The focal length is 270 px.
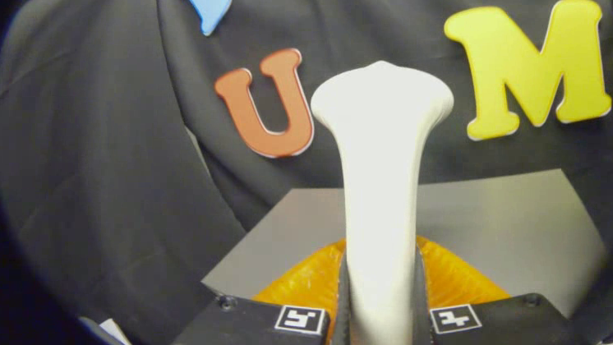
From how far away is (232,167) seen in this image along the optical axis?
2.630 feet

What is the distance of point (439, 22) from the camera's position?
14.82 inches

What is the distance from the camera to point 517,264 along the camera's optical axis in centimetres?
20.4

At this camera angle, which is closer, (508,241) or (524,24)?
(508,241)

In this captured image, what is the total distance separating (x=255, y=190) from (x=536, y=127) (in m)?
0.774

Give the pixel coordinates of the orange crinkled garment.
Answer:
[463,282]

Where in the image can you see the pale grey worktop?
[509,219]

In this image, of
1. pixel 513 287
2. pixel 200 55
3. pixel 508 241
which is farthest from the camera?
pixel 200 55

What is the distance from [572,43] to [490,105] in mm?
245

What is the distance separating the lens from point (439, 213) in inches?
13.51

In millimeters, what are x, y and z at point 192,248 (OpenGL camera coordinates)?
(-396, -296, -788)

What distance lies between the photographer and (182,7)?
63.1cm

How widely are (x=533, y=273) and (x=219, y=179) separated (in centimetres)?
88.7

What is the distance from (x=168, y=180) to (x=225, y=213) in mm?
250

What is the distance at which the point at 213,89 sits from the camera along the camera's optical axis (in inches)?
28.51

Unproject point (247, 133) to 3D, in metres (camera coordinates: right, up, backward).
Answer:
(-0.169, 0.118, -0.728)

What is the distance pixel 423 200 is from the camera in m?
0.389

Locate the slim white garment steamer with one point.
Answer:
(379, 178)

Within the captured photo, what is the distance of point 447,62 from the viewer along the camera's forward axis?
411mm
